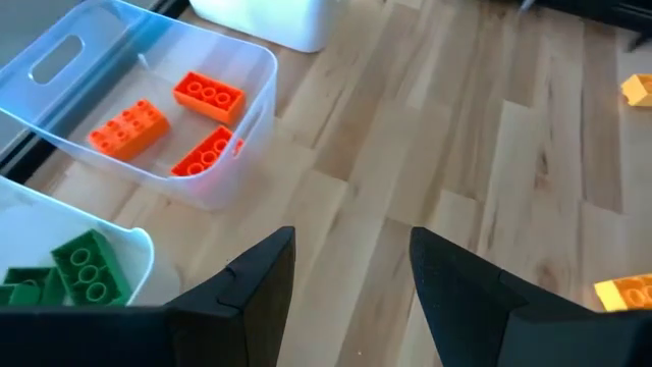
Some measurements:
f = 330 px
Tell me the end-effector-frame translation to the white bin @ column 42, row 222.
left: 25.8 centimeters, down: 7.0 centimeters, forward: 15.7 centimeters

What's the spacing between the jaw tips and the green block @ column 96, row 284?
~23.1 centimeters

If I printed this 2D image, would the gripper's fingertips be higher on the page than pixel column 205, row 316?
yes

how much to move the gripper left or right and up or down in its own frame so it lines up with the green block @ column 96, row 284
left: 18.2 centimeters, down: 9.5 centimeters

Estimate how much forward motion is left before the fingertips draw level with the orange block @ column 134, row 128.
~20.8 centimeters

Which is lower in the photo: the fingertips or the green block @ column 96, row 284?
the green block @ column 96, row 284

